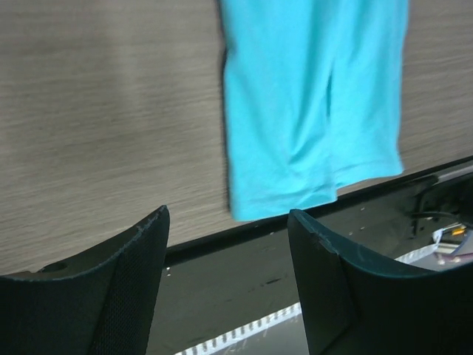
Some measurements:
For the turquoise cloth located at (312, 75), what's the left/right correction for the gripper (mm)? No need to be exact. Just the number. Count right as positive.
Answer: +71
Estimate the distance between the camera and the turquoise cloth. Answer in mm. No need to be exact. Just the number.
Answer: 254
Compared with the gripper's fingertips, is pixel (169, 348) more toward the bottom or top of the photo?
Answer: bottom
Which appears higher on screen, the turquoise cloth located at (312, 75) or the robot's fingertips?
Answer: the turquoise cloth located at (312, 75)
